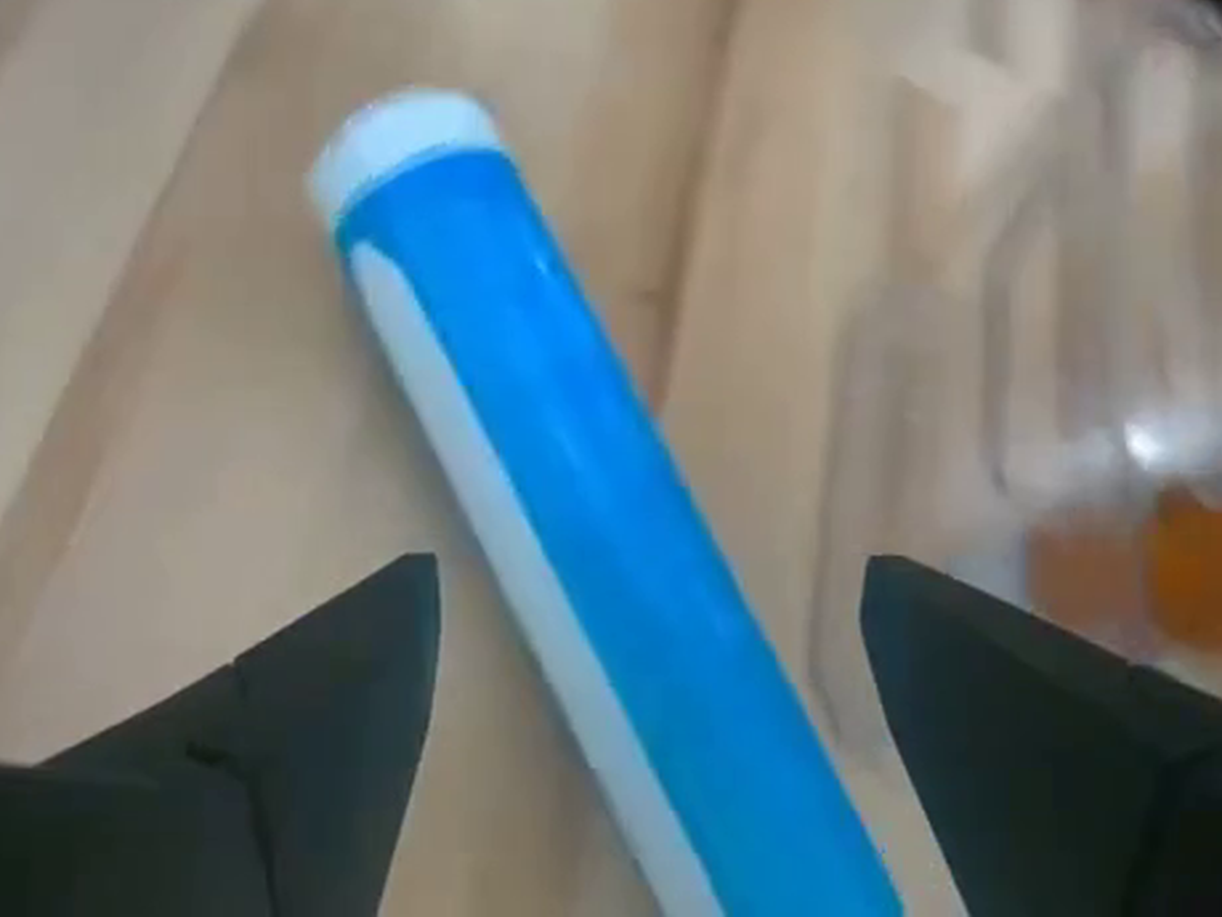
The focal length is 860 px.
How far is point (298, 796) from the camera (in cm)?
6.4
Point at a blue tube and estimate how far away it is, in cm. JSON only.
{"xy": [734, 814], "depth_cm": 16.5}
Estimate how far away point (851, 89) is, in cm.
30.4
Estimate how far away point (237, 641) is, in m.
0.188
